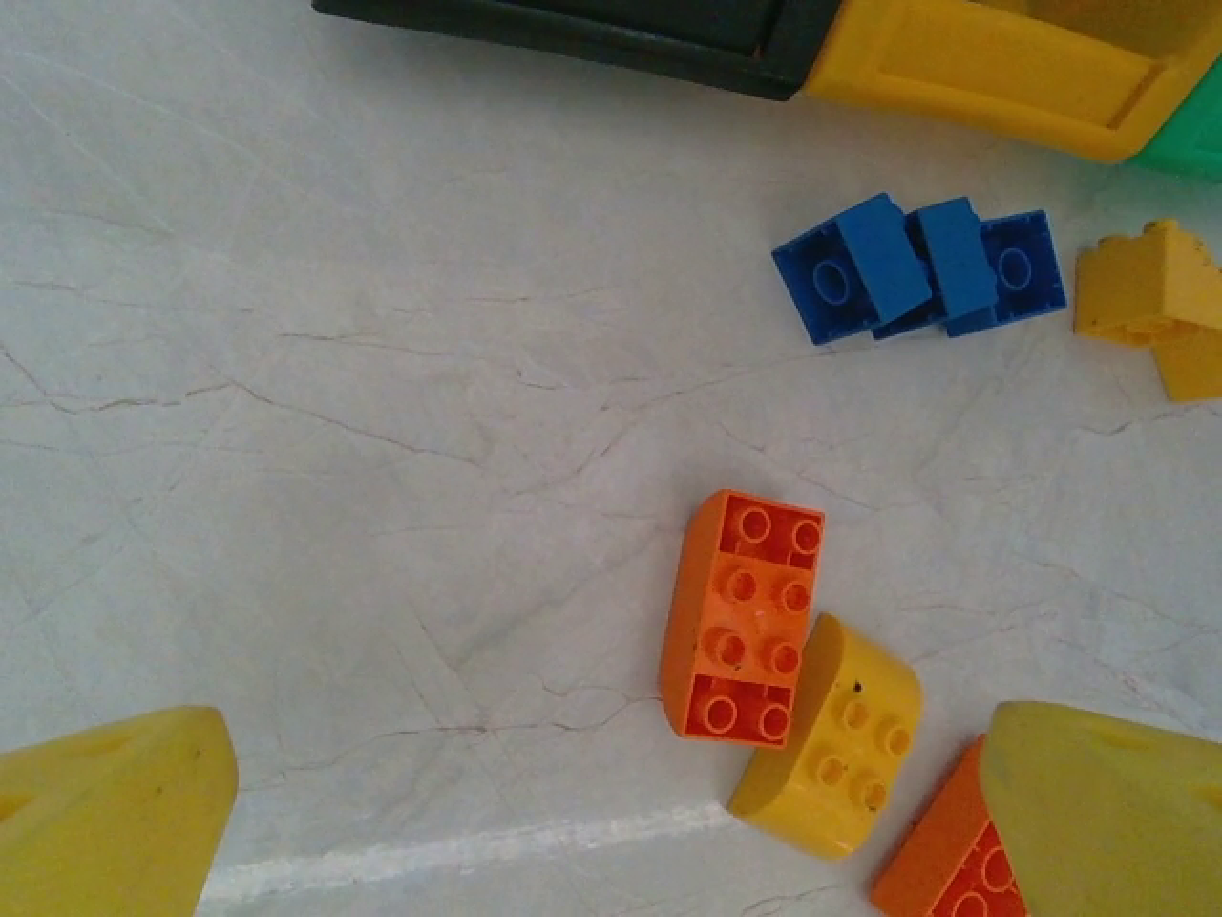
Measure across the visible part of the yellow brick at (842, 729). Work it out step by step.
True size ≈ 5.9 cm
Edges: (789, 841), (882, 648)
Size in pixels = √((882 − 789)² + (841 − 648)²) = 214 px
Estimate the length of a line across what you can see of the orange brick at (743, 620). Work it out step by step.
True size ≈ 3.7 cm
Edges: (671, 607), (808, 633)
Size in pixels = √((808 − 671)² + (633 − 607)²) = 139 px
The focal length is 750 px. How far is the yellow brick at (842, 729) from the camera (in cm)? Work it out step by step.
Distance from the camera = focal length × true size / size in pixels = 750 × 5.9 / 214 = 20.7 cm
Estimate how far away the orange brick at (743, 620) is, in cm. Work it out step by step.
Distance from the camera = focal length × true size / size in pixels = 750 × 3.7 / 139 = 20.0 cm
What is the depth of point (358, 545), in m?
0.181
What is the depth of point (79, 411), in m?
0.163
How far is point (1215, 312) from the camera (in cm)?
24.2
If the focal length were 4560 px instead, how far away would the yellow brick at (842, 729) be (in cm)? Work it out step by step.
Distance from the camera = focal length × true size / size in pixels = 4560 × 5.9 / 214 = 125.7 cm
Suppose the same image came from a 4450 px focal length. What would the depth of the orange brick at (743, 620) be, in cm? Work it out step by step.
Distance from the camera = focal length × true size / size in pixels = 4450 × 3.7 / 139 = 118.5 cm
